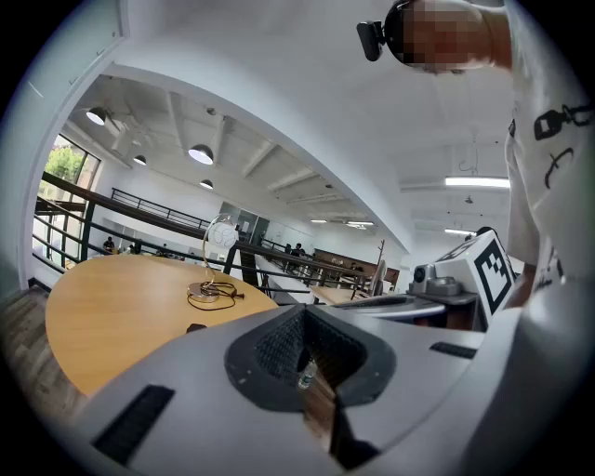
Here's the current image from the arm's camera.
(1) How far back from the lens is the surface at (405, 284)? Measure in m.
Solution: 4.34 m.
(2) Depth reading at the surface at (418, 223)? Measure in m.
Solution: 4.17 m.
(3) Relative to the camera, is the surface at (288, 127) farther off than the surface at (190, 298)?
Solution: Yes.
